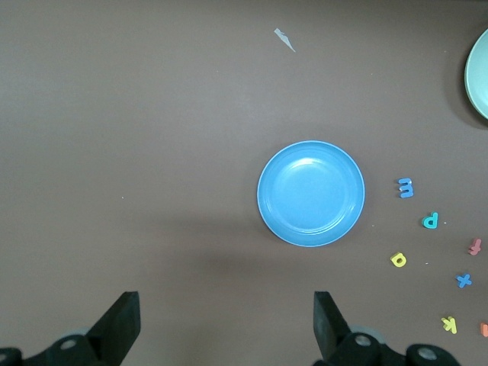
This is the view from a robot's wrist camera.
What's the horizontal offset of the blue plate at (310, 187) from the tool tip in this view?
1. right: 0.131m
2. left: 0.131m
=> 1.
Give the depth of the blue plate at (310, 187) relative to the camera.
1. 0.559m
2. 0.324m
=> 1.
